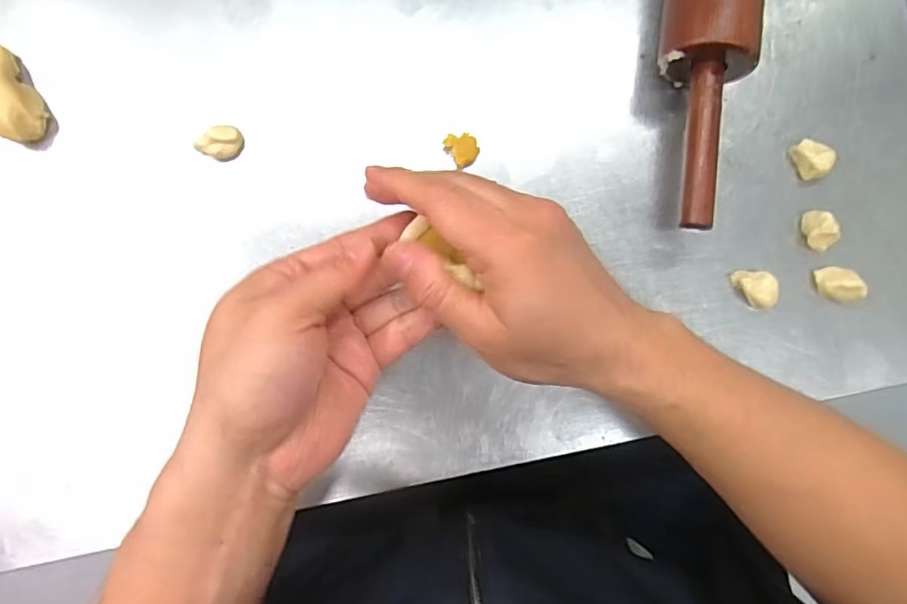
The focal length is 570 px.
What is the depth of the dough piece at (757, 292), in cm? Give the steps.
Endpoints: (730, 283), (779, 284)
True size: about 3.3 cm
Apparent size = sqrt((779 - 730)^2 + (284 - 283)^2) = 49 px
Depth = focal length * true size / apparent size = 570 * 3.3 / 49 = 38.4 cm
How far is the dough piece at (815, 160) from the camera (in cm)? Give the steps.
Endpoints: (788, 156), (837, 156)
True size: about 3.3 cm
Apparent size = 837 - 788 = 49 px
Depth = focal length * true size / apparent size = 570 * 3.3 / 49 = 38.4 cm
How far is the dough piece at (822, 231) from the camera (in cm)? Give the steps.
Endpoints: (820, 209), (820, 252)
True size: about 2.9 cm
Apparent size = 252 - 209 = 43 px
Depth = focal length * true size / apparent size = 570 * 2.9 / 43 = 38.4 cm
